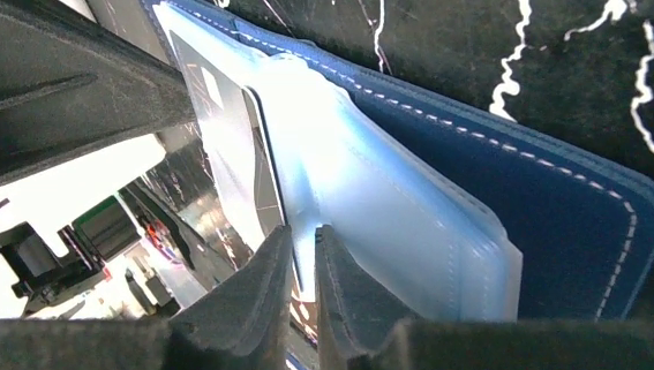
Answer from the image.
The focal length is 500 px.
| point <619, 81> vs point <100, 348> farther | point <619, 81> |
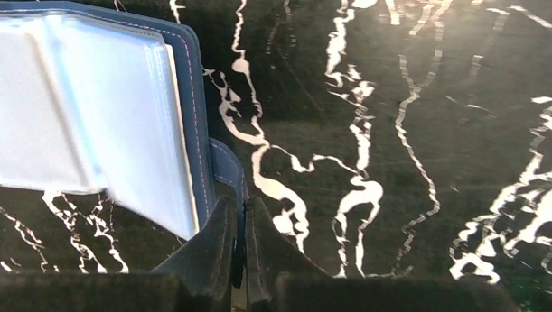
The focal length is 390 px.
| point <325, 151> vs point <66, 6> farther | point <325, 151> |
